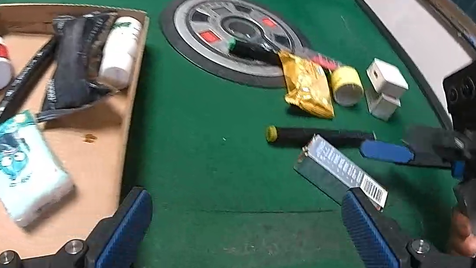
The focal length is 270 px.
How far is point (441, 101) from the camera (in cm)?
105.1
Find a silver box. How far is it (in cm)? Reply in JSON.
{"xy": [340, 172], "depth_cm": 22.7}
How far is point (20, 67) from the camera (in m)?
0.199
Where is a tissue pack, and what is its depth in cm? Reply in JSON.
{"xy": [26, 168], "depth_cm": 13.1}
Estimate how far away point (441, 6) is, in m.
1.080
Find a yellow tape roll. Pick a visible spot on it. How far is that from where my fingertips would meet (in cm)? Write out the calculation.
Where the fingertips would meet: pixel (246, 186), depth ~ 13.1 cm
Yellow tape roll: pixel (346, 85), depth ~ 31.7 cm
Ahead = object depth - fingertip depth = 31.7 - 13.1 = 18.6 cm
Right of the fingertips ~ 12.3 cm
Down from the fingertips ~ -7.4 cm
Straight-line distance = sqrt(ahead**2 + right**2 + down**2) = sqrt(18.6**2 + 12.3**2 + (-7.4)**2) = 23.5 cm
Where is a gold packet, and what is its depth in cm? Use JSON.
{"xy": [308, 87], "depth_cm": 29.5}
